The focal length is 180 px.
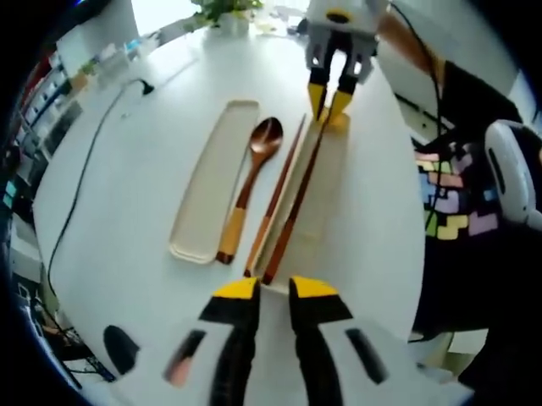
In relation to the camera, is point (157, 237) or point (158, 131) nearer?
point (157, 237)

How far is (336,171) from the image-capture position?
0.20m

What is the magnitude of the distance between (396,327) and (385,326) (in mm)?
18

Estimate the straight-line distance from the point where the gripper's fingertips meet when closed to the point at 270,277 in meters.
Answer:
0.03

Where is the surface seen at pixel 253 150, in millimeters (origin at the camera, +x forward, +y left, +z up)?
(200, 26, 59)

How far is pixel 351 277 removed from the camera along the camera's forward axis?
149 millimetres

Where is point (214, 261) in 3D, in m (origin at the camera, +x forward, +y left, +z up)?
(0.153, 0.058, -0.056)

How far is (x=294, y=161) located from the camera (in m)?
0.20

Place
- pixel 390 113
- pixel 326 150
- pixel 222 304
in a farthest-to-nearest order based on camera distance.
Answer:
pixel 390 113
pixel 326 150
pixel 222 304

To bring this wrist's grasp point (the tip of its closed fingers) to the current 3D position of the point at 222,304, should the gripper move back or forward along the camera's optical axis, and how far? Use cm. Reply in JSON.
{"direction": "back", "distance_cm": 5.4}

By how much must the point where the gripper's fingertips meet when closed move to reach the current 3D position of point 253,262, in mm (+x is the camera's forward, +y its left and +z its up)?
(28, 18, -4)

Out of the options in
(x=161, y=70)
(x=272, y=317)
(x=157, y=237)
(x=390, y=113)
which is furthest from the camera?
(x=161, y=70)

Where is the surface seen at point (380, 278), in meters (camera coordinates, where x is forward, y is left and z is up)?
(0.148, -0.108, -0.080)

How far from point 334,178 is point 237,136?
0.13m

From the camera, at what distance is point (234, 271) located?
0.15 meters

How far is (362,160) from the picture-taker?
0.21 meters

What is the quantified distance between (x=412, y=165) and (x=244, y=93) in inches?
11.92

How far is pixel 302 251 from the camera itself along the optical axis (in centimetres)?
16.0

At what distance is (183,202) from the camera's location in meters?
0.18

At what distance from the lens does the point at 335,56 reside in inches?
15.73

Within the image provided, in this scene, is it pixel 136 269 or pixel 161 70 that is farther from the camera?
pixel 161 70

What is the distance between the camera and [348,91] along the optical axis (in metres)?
0.16

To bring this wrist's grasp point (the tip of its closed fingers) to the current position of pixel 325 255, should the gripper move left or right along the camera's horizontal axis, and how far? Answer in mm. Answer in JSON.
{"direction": "right", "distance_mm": 49}

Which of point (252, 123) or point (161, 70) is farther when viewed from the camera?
point (161, 70)

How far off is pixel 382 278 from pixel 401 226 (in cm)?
6.9

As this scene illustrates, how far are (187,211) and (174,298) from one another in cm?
9.3
